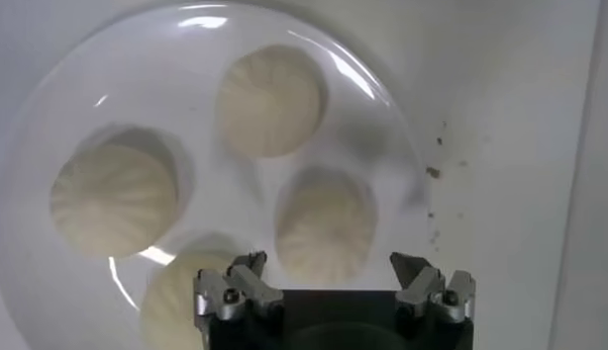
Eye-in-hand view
From the viewpoint of this photo, the point at (90, 290) is 251 mm away.
The distance from the camera to the point at (602, 345) comes out to 323 mm.
The distance from the camera to the point at (547, 317) comes out to 314 mm.
The vector from the point at (90, 290) to the point at (514, 196) has a length of 374 mm.
The camera sees the point at (213, 16) at a depth of 258 mm.
In this image, the depth of the point at (117, 290) is roughly 255 mm.
